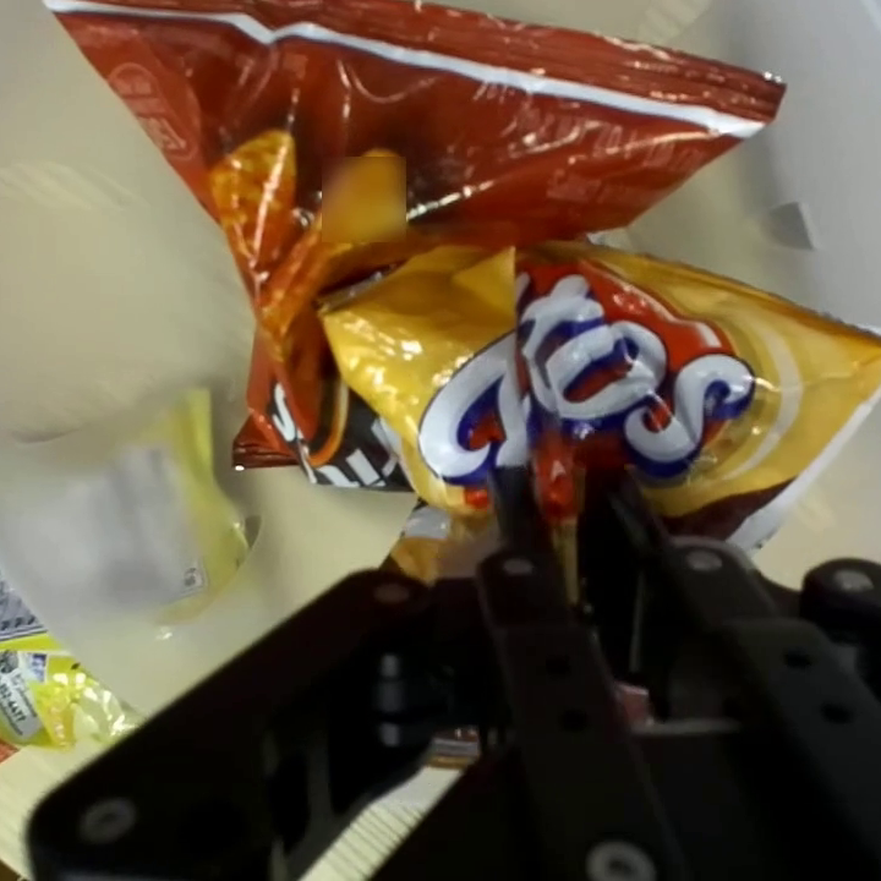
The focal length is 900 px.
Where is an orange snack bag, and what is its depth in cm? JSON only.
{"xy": [609, 362], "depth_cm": 14.9}
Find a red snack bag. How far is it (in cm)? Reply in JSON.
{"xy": [332, 111], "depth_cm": 15.0}
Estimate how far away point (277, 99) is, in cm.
15.0
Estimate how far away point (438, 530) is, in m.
0.16
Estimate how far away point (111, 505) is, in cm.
22.4
